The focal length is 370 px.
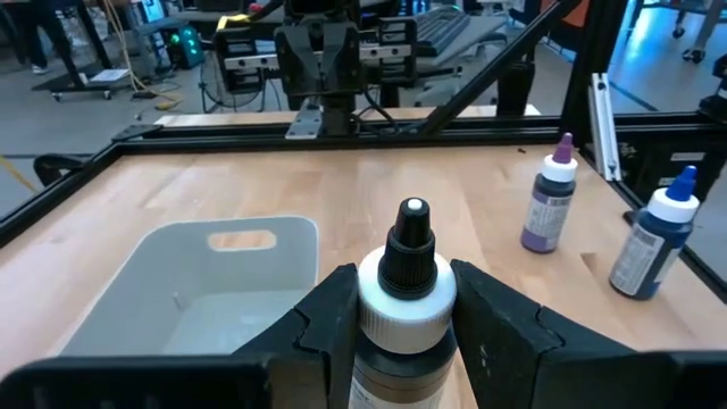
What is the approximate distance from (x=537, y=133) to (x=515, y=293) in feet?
1.797

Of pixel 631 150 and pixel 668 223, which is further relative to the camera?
pixel 631 150

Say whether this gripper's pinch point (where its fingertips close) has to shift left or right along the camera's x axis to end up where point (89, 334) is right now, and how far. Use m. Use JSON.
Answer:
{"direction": "left", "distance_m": 0.180}

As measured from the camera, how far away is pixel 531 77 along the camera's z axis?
1.967ft

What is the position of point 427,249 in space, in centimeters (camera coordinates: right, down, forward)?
(1.4, 0.9, 8.4)

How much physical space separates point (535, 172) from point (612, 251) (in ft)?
0.535

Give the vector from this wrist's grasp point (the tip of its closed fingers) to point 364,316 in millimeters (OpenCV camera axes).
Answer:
(-11, 8, -16)

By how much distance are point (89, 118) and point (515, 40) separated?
3.839 metres

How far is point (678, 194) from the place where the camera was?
0.264 meters

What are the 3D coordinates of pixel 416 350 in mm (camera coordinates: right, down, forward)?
(13, 36, 93)

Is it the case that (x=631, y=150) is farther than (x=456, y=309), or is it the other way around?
(x=631, y=150)

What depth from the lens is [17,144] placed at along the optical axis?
2.820 metres

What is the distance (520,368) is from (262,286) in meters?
0.298

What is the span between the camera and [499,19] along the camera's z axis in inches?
45.23

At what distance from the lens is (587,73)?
50.1 centimetres

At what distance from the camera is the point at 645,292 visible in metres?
0.306

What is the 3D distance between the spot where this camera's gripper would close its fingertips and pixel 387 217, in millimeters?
321

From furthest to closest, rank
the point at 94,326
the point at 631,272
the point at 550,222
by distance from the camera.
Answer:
the point at 550,222 > the point at 631,272 > the point at 94,326

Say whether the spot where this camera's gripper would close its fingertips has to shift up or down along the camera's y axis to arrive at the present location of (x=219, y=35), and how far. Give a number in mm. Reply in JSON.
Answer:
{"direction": "up", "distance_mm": 174}

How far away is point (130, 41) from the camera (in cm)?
419.8

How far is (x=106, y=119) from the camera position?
3.167 meters

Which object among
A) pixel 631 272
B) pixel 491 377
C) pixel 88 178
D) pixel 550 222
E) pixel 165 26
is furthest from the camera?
pixel 165 26

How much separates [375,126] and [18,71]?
246.16 inches

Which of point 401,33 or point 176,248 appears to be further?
point 401,33

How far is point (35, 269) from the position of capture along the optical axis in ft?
1.263

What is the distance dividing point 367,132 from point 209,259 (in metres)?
0.348

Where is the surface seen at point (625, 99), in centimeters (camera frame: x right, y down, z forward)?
(201.8, -85.1, 283.9)
